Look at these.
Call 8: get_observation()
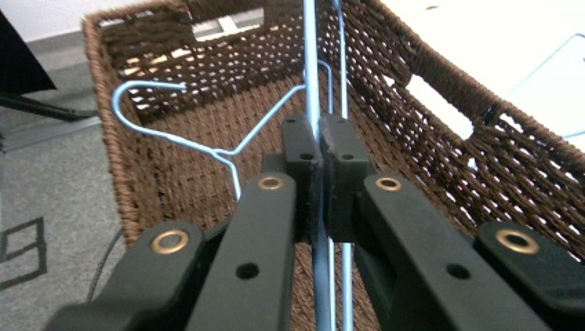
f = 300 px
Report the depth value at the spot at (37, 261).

871 millimetres.

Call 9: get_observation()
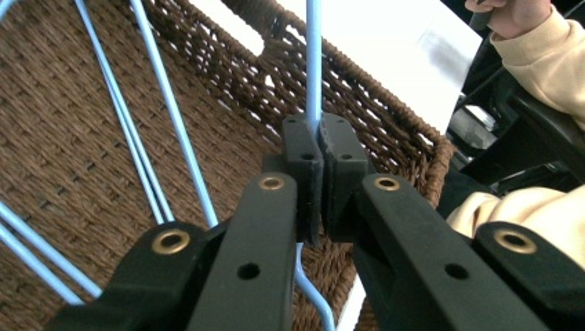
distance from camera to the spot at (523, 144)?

532 millimetres.

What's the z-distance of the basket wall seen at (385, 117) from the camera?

217 millimetres.

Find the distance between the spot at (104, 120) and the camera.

229 millimetres.

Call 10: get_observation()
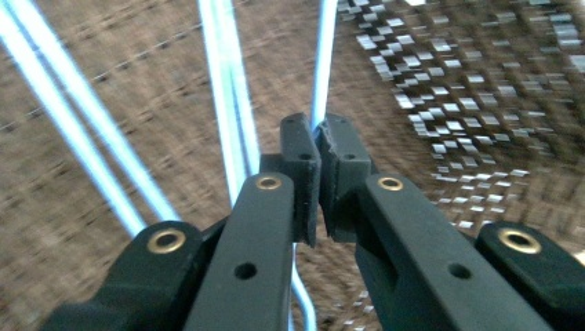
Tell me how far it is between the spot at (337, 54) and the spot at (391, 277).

175 millimetres.

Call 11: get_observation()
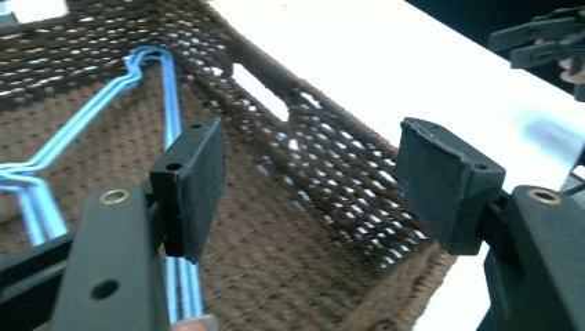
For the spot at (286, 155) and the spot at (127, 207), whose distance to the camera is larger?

The spot at (286, 155).

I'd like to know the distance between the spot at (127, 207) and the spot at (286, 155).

200 millimetres.

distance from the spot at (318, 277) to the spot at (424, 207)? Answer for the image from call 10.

125 millimetres.

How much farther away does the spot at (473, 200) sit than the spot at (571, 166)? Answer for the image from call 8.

70 millimetres.

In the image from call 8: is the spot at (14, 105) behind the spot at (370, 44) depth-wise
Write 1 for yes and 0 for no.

1

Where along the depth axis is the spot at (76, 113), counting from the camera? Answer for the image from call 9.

222 millimetres.

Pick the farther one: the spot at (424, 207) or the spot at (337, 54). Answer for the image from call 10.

The spot at (337, 54).

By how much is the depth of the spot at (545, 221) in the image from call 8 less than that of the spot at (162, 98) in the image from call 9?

43 millimetres.

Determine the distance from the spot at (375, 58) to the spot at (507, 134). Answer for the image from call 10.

99 millimetres.

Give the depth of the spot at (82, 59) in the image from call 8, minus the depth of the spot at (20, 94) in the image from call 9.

1161 millimetres.

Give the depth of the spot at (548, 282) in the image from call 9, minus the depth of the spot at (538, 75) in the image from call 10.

-101 millimetres.

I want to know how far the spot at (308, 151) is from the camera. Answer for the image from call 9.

92 millimetres.

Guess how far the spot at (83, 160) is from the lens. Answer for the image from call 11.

270 millimetres.

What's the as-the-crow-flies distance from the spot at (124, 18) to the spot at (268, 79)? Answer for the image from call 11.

203 millimetres.

